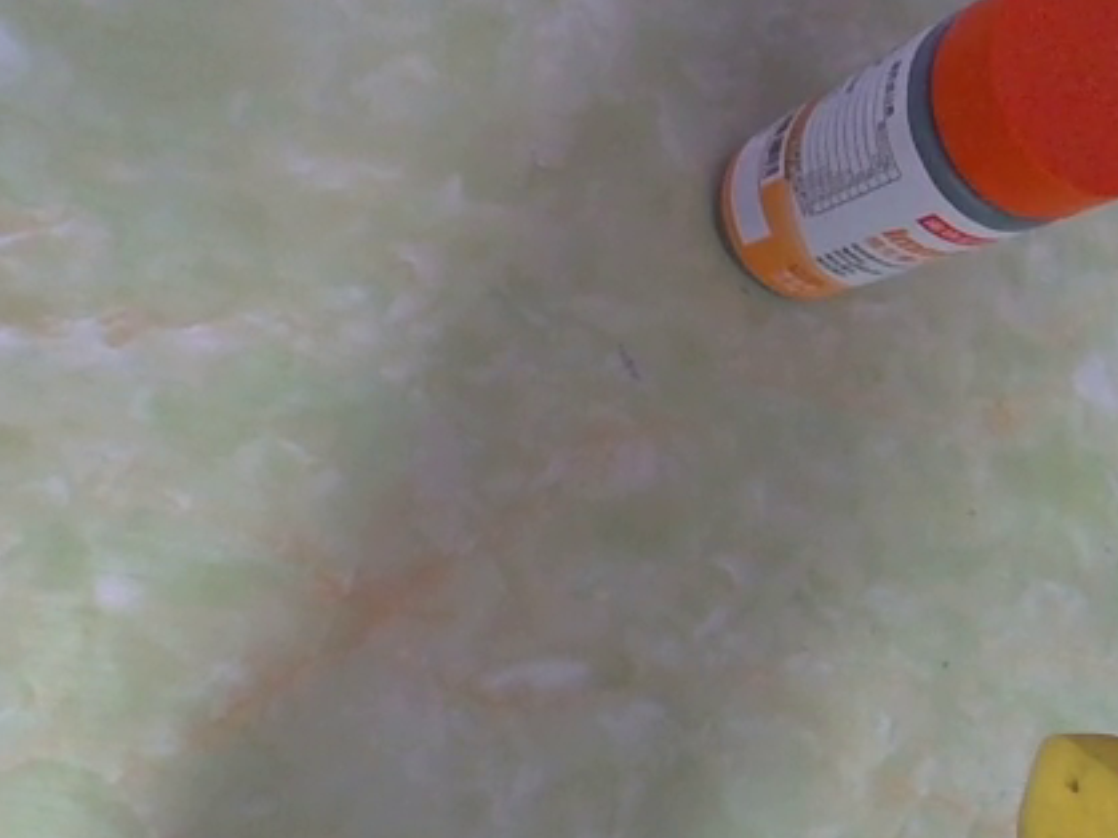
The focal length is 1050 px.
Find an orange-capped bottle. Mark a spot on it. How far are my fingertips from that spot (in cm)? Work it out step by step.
Where the fingertips would meet: pixel (497, 719), depth ≈ 9.5 cm
Orange-capped bottle: pixel (1023, 113), depth ≈ 21.0 cm
Forward = object depth − fingertip depth = 21.0 − 9.5 = 11.5 cm
Right of the fingertips ≈ 10.7 cm
Down from the fingertips ≈ -8.6 cm
Straight-line distance = √(forward² + right² + down²) = √(11.5² + 10.7² + (-8.6)²) = 17.9 cm
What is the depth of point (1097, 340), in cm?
35.2
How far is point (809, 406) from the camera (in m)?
0.312
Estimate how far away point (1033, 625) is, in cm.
32.9
